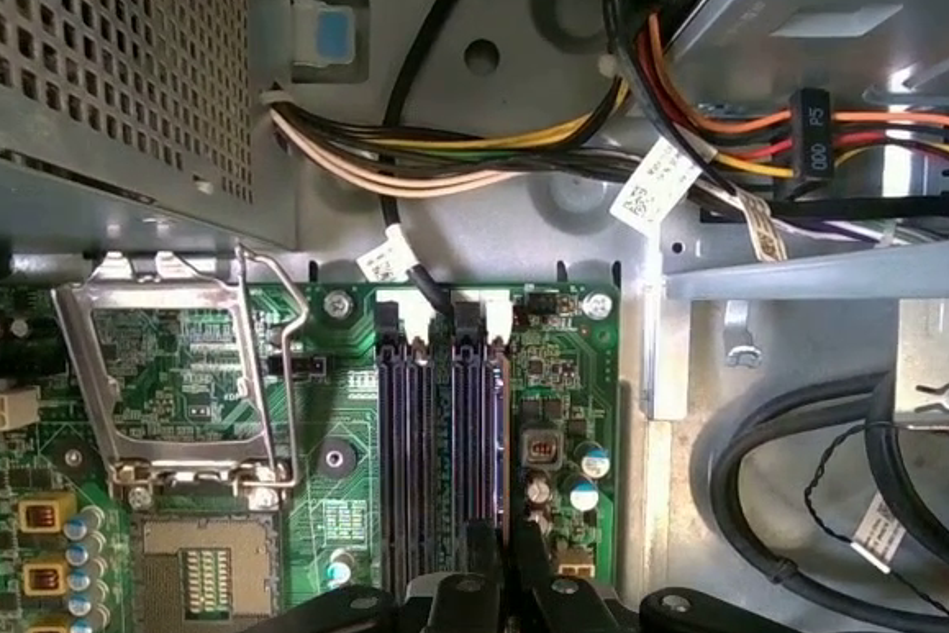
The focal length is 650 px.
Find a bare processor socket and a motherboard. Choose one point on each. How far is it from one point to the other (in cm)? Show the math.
Bare processor socket: pixel (204, 578), depth: about 18.7 cm
Motherboard: pixel (564, 374), depth: about 18.3 cm
Difference in the image plane: about 12.0 cm
Depth difference = 18.7 - 18.3 = 0.4 cm
Straight-line distance = sqrt(difference in the image plane^2 + depth difference^2) = sqrt(12.0^2 + 0.4^2) = 12.0 cm
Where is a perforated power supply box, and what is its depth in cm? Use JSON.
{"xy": [82, 77], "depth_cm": 7.9}
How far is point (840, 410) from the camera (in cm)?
18.5
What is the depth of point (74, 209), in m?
0.097
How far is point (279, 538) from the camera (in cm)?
18.6
